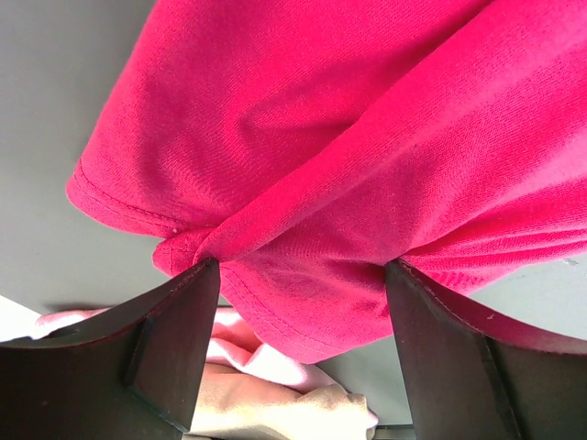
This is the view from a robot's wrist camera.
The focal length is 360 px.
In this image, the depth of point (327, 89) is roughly 100 millimetres.
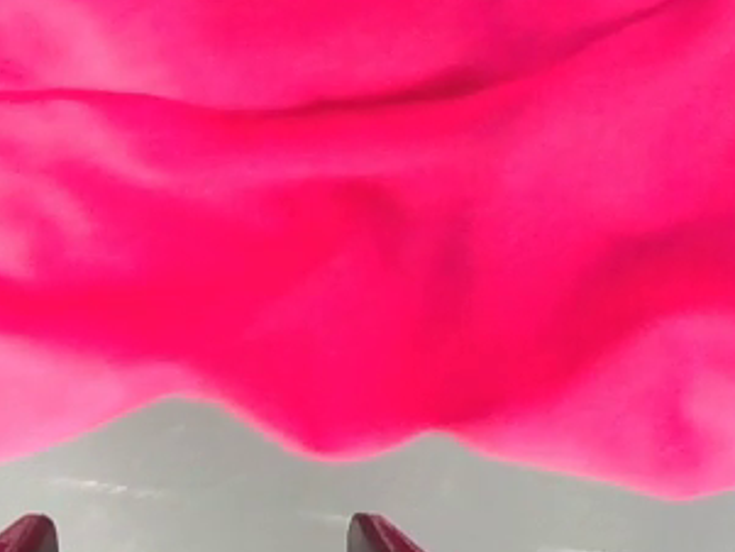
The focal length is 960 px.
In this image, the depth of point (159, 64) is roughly 163 millimetres.
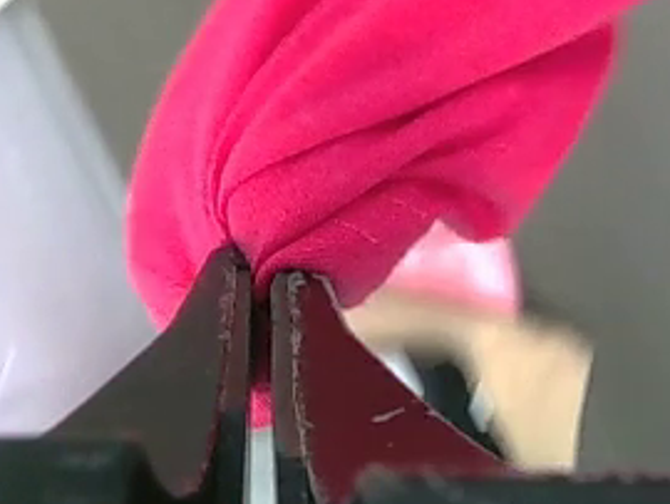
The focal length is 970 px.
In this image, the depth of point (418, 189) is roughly 146 millimetres.
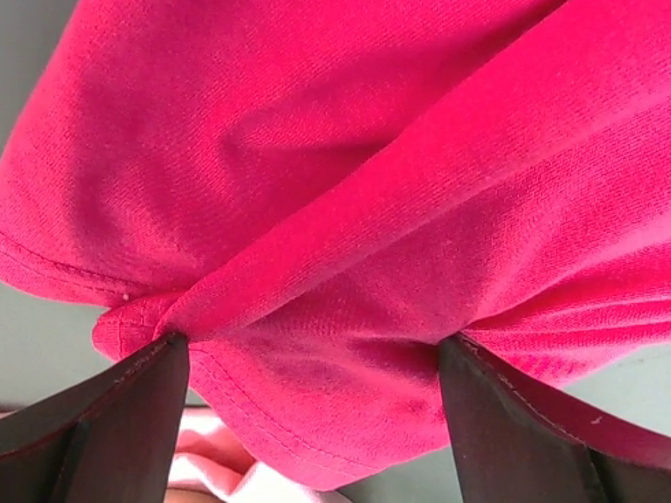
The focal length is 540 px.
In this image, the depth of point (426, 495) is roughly 235 millimetres.
